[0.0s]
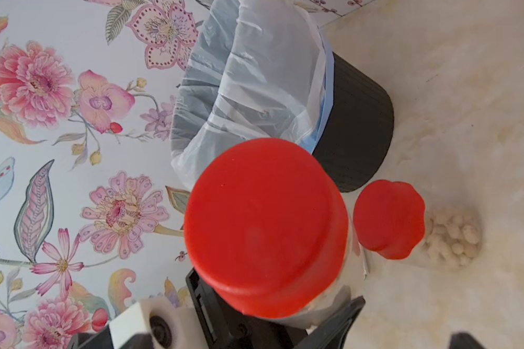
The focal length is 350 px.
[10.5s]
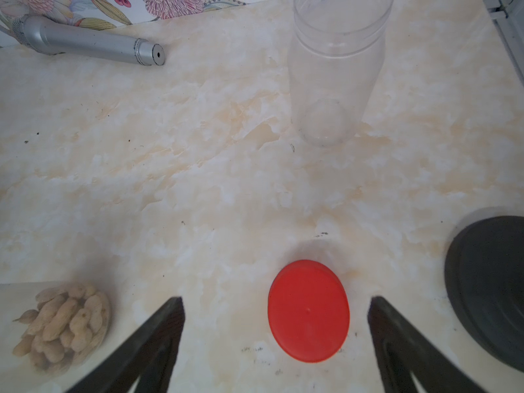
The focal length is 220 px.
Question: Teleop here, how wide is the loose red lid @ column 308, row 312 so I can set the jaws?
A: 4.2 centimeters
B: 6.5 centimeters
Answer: B

